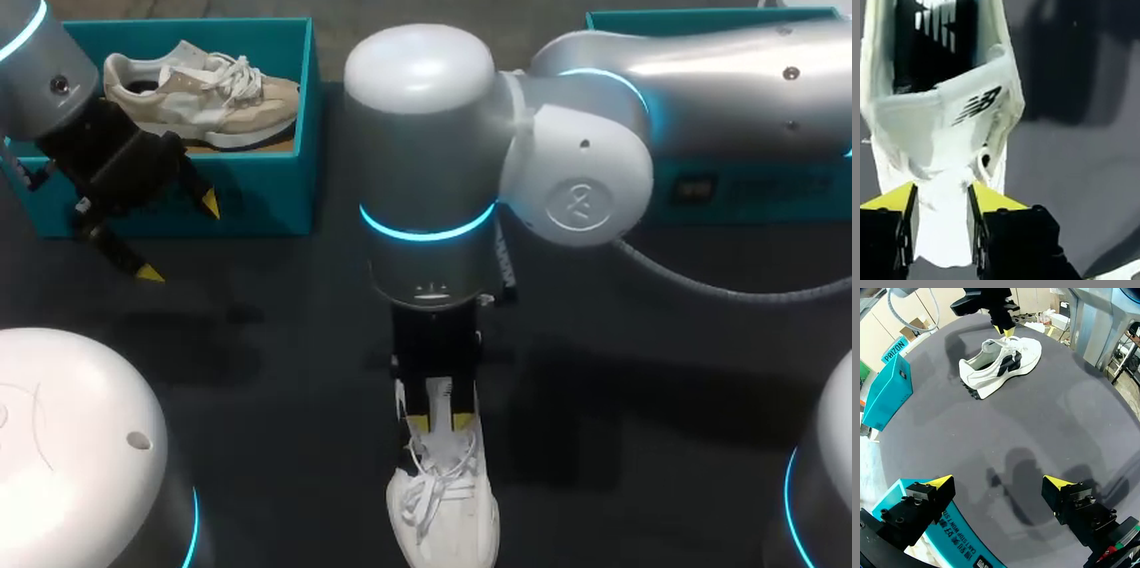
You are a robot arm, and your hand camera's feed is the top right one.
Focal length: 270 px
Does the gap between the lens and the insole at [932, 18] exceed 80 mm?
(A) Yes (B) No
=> (A)
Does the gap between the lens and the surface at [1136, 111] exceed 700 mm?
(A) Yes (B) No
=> (B)
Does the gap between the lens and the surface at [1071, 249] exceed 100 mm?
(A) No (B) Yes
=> (B)
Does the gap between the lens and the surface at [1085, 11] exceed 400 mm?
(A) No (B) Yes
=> (A)
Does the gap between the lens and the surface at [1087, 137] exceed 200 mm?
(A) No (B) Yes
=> (B)
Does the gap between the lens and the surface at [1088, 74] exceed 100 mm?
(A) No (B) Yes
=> (B)
